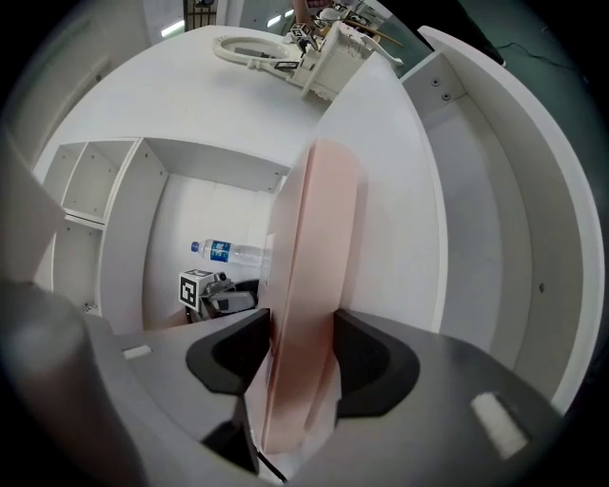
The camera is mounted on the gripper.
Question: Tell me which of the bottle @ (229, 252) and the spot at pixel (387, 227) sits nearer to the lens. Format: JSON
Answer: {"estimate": "spot at pixel (387, 227)"}

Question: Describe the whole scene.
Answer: A wide-angle view looks past a gripper clasping a pale pink, flat object over white furniture. An open drawer is on the right, and a compartment on the left holds a clear plastic bottle and a device with a black-and-white marker cube. A white, ornate framed item stands on the white surface towards the back, with ceiling lights beyond.

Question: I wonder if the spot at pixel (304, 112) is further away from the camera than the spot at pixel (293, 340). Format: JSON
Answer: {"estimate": true}

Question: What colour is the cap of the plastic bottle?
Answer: Blue

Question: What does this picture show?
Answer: A gripper with black fingertips holds a flat pink object above a white piece of furniture with open compartments.

